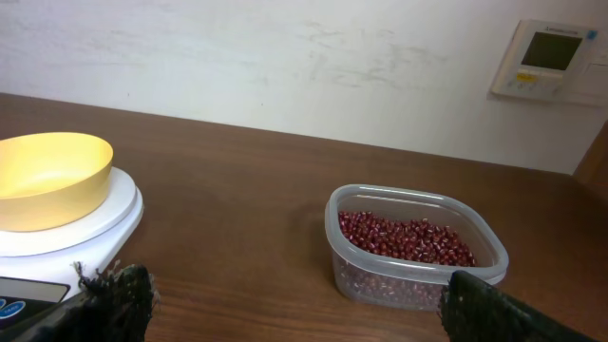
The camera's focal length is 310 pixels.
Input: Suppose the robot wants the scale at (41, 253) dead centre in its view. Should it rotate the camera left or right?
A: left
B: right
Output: A
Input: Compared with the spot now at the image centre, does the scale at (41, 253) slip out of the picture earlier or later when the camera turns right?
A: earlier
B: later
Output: A
